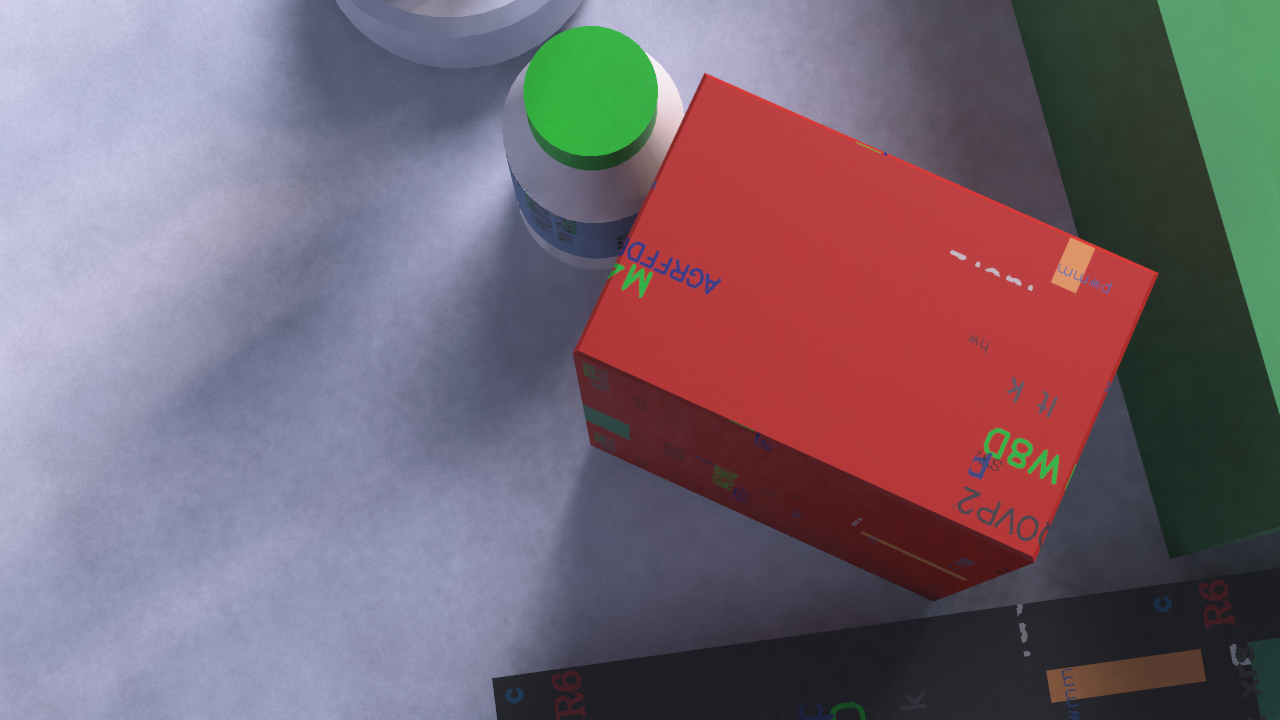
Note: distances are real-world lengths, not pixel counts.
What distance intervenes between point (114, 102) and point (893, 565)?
24.0 centimetres

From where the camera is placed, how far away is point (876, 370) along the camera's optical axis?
422mm

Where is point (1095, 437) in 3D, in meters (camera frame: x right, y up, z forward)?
(0.118, -0.020, 0.569)

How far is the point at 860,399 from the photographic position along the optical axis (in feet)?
1.382

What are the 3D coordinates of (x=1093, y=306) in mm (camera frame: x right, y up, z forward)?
(88, 10, 424)

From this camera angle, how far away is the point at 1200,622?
54.0cm

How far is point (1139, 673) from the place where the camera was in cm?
53.8

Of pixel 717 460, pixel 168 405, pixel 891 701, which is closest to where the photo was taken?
pixel 717 460

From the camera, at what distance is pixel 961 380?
422 mm

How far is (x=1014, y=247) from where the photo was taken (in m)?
0.426

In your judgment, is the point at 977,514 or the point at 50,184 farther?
the point at 50,184

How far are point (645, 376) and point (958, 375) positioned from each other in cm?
6.0

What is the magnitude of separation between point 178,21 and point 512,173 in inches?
4.79

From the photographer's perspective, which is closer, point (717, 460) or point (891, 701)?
point (717, 460)

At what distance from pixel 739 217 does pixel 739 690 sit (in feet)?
0.507

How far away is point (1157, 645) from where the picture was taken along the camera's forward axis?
0.539m

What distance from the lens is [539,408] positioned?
1.872 ft
